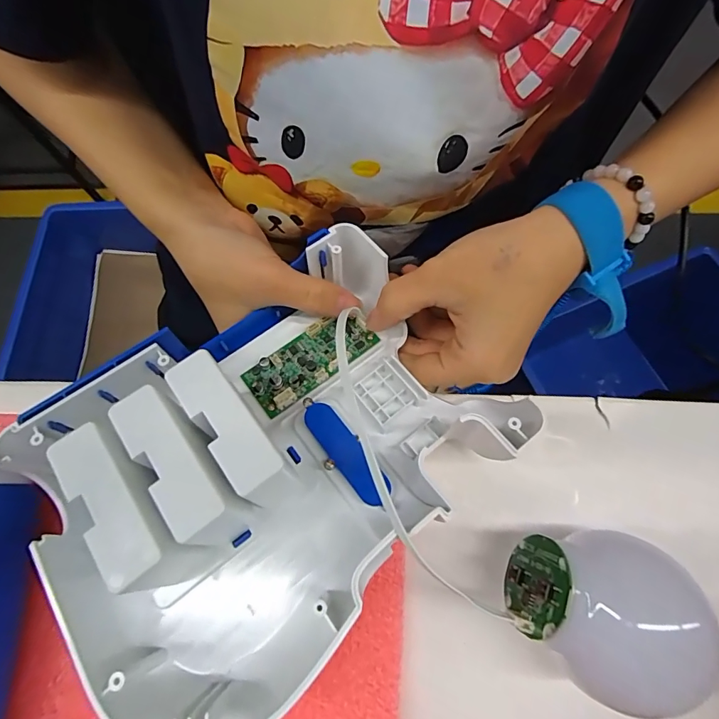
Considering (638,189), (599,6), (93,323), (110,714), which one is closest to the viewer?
(110,714)

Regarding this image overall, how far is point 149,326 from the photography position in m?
1.041

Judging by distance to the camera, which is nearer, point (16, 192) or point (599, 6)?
point (599, 6)

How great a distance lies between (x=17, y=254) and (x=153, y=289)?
50.8cm

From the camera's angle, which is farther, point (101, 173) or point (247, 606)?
point (101, 173)

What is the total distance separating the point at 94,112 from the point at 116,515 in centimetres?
20.2

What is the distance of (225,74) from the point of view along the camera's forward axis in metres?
0.161

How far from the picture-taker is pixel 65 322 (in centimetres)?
85.2

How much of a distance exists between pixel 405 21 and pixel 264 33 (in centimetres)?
5.6

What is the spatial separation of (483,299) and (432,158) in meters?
0.073

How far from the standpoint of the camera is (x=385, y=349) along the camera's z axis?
0.739ft

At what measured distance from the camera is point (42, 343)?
0.791m

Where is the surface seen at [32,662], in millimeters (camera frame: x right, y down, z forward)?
(-144, 133, 182)

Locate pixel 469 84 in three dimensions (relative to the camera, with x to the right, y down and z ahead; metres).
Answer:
(0.046, -0.116, 0.175)

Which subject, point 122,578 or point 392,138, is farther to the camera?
point 392,138

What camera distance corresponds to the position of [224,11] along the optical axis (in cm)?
13.9

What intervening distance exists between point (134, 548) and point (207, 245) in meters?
0.138

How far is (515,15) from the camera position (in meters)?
0.155

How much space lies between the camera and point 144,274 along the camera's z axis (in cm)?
104.0

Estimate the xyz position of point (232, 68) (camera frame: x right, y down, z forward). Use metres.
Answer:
(-0.049, -0.113, 0.158)

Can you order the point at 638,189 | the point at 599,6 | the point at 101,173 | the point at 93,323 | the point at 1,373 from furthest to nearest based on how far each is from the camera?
the point at 93,323
the point at 1,373
the point at 101,173
the point at 638,189
the point at 599,6

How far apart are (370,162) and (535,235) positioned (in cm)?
8.2

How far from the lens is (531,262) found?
0.182 metres
